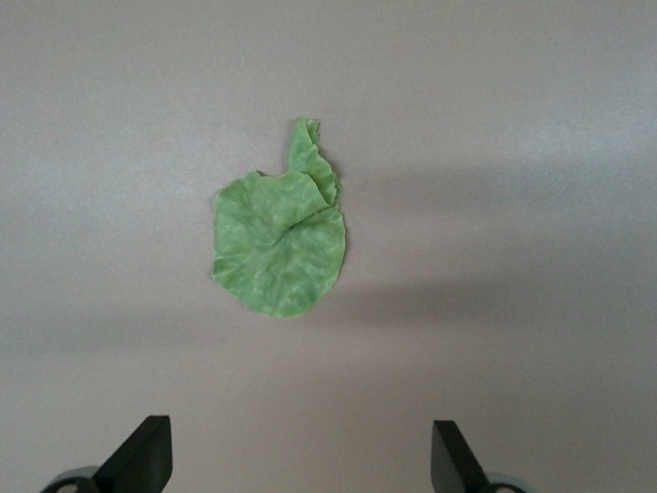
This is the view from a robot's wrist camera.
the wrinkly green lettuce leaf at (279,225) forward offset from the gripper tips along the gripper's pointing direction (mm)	175
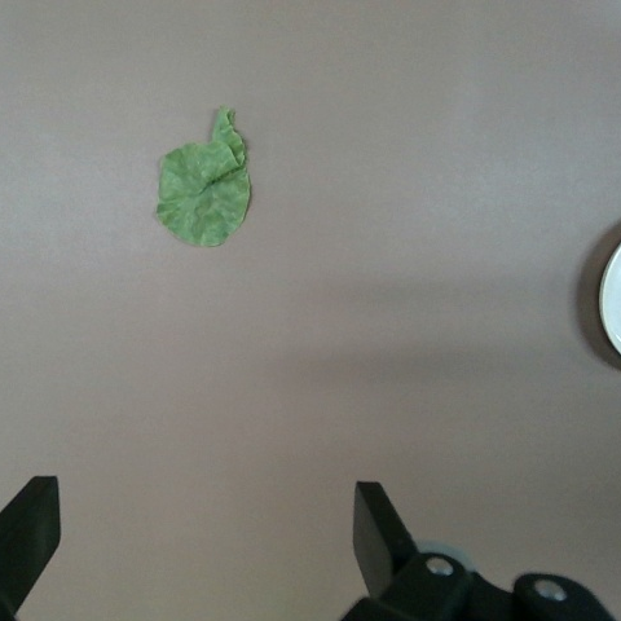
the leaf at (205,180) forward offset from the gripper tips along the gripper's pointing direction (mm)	402
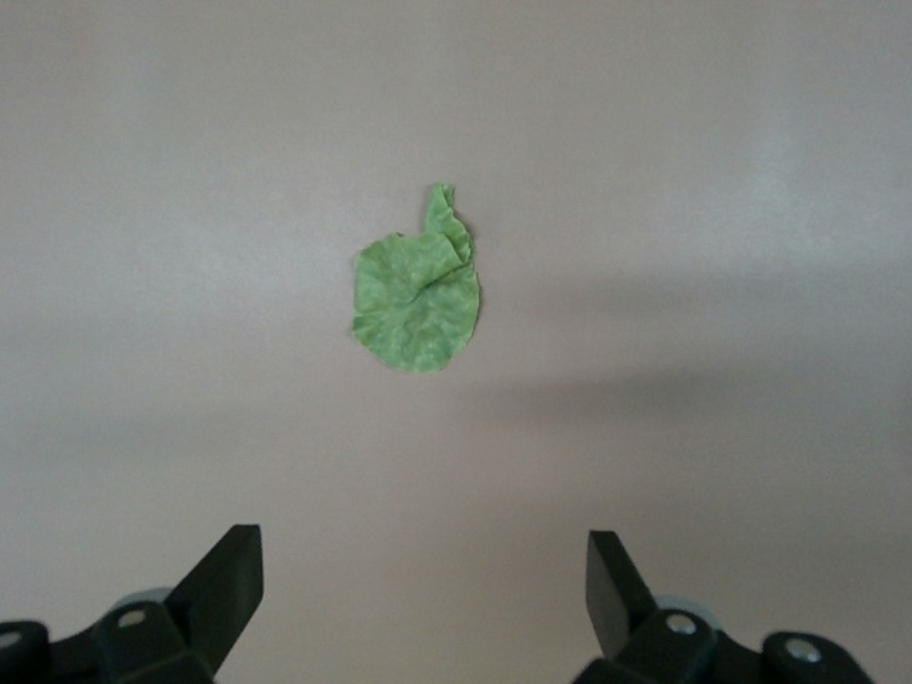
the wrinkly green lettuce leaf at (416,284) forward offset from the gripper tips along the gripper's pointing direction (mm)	282
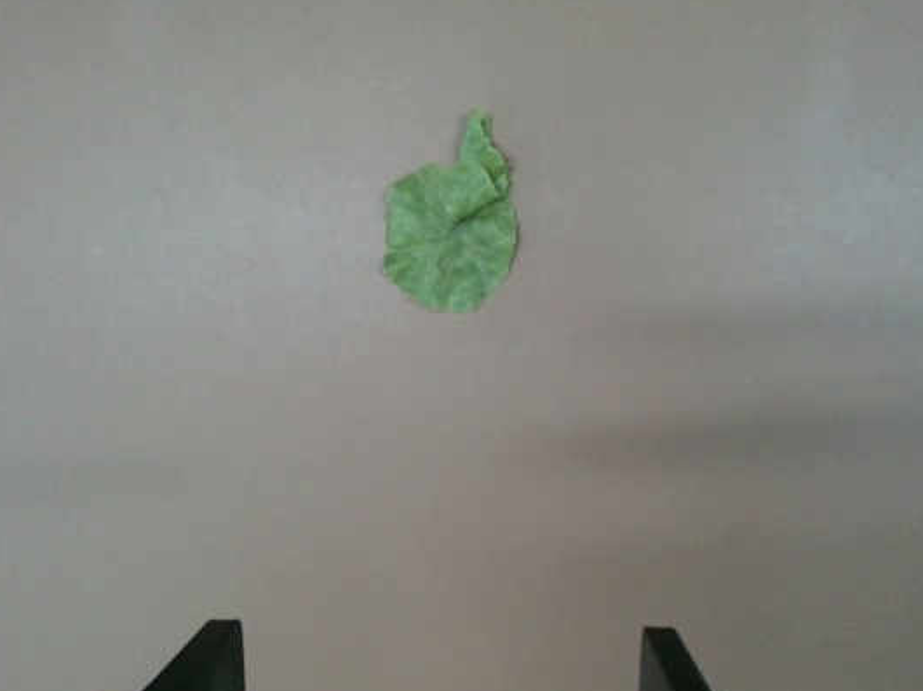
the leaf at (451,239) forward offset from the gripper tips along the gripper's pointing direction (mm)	379
